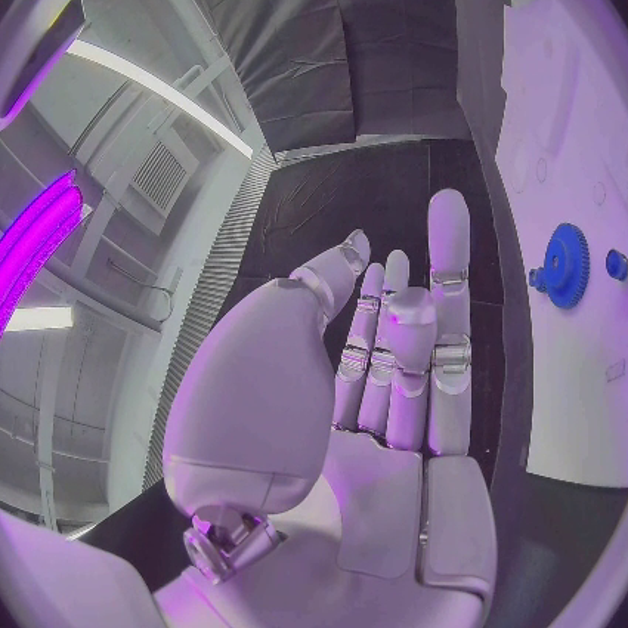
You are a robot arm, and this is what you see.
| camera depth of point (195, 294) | 1280 mm |
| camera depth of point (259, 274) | 1039 mm |
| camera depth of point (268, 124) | 1181 mm |
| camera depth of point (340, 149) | 1167 mm |
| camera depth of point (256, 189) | 1369 mm |
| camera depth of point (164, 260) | 1564 mm |
